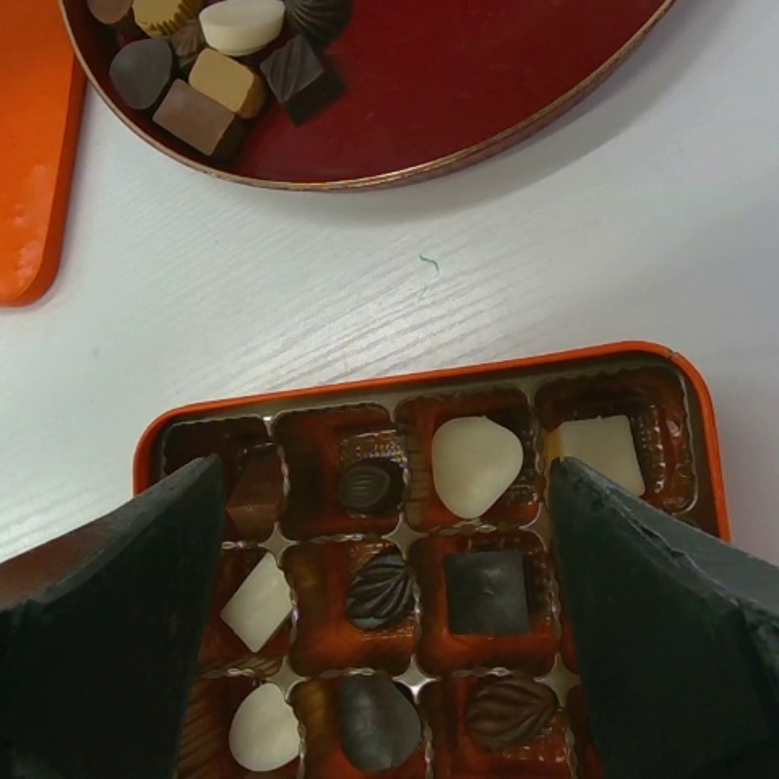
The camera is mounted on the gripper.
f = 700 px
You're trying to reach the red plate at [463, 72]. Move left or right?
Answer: Right
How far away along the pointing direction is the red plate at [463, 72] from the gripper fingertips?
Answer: 0.191 meters
